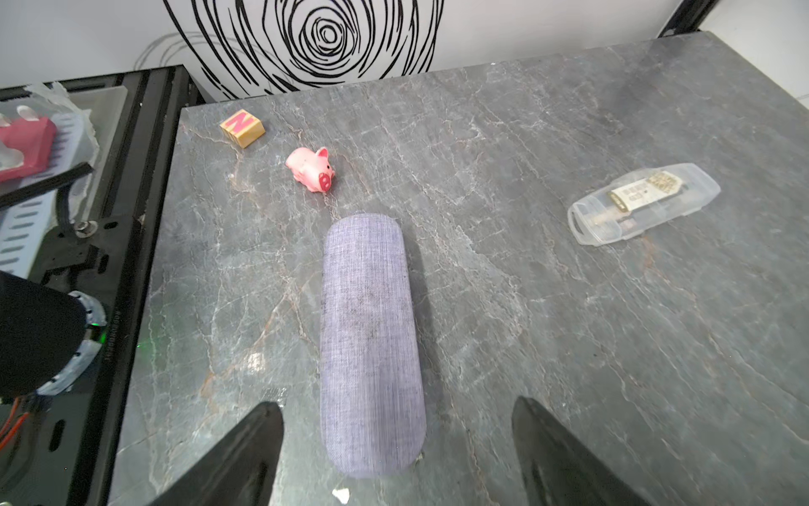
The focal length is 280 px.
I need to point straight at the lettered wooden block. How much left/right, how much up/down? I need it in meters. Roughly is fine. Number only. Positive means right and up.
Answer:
[-0.15, 0.06]
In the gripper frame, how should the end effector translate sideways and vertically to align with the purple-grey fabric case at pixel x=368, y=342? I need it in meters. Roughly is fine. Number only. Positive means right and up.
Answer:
[-0.02, -0.04]
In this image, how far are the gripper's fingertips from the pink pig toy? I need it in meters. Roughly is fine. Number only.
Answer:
0.20
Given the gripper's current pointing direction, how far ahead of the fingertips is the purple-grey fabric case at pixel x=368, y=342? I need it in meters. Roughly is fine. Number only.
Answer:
0.07
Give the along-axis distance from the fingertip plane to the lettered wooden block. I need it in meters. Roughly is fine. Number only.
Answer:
0.25
